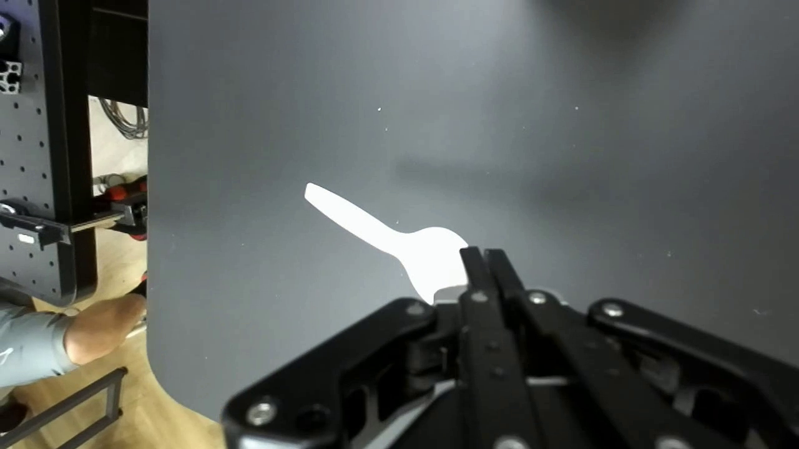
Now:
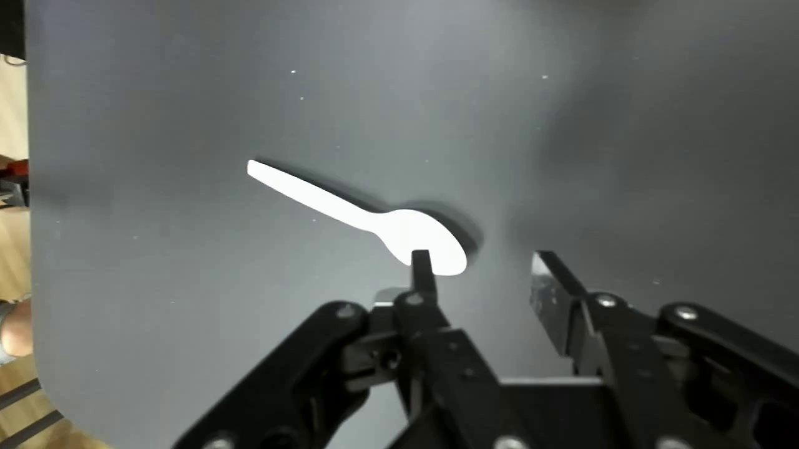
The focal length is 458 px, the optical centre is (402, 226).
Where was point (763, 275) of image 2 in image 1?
[743, 242]
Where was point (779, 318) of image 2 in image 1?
[757, 273]
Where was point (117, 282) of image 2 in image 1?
[224, 281]
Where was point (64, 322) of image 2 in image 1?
[175, 317]
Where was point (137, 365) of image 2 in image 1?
[241, 349]
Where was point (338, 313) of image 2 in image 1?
on the gripper
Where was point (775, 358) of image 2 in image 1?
on the gripper
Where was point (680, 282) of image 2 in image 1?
[684, 251]
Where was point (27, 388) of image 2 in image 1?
[73, 399]
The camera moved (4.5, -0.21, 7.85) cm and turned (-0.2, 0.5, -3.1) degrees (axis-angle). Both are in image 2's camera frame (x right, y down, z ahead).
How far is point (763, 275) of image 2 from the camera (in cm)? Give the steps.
In image 1: (743, 242)
Lens distortion: small
Corrected for the turn = (743, 242) rotated by (0.2, -0.5, 3.1) degrees = (735, 258)
Shift in x = 735 − 763 = -28 px
Pixels from centre = 735 − 402 = 333 px
Depth = (focal length × move right − pixels from centre × move ahead) ÷ shift = (458 × 4.5 − 333 × 7.85) ÷ (-28) = (2061 − 2614.05) ÷ (-28) = -553.05 ÷ (-28) = 19.8 cm
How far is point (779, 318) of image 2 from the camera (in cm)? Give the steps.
In image 1: (757, 273)
Lens distortion: small
Corrected for the turn = (757, 273) rotated by (0.2, -0.5, 3.1) degrees = (748, 290)
Shift in x = 748 − 779 = -31 px
Pixels from centre = 748 − 402 = 346 px
Depth = (focal length × move right − pixels from centre × move ahead) ÷ shift = (458 × 4.5 − 346 × 7.85) ÷ (-31) = (2061 − 2716.1) ÷ (-31) = -655.1 ÷ (-31) = 21.1 cm
